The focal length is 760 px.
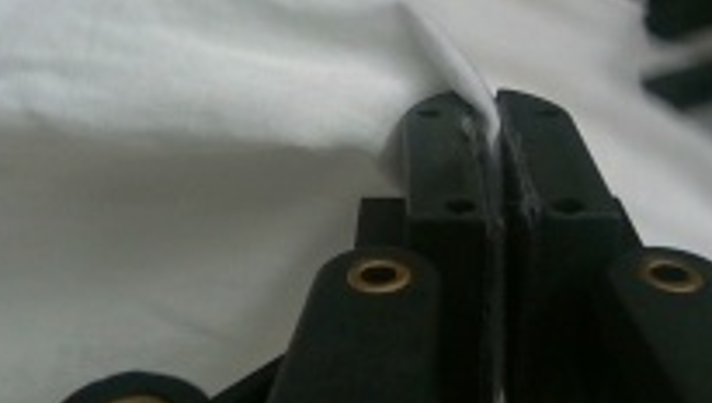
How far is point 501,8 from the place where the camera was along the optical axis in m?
0.380

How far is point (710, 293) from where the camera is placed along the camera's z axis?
0.070 metres

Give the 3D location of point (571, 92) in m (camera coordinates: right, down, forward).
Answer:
(0.100, -0.051, 0.340)

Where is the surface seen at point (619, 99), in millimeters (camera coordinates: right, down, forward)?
(122, -47, 338)

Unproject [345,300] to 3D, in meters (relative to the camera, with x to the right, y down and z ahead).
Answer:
(-0.001, 0.009, 0.072)

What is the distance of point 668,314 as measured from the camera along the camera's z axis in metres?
0.067

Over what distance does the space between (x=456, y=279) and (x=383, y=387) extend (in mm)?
24

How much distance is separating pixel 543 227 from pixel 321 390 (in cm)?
3.1

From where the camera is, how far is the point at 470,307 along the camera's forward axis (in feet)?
0.274

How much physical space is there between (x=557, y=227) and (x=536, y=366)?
1.7cm

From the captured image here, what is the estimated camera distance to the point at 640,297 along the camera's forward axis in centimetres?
7.0

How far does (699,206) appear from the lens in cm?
29.8

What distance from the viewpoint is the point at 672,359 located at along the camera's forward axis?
61 mm

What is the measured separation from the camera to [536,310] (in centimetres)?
8.3

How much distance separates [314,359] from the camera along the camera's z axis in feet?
0.213
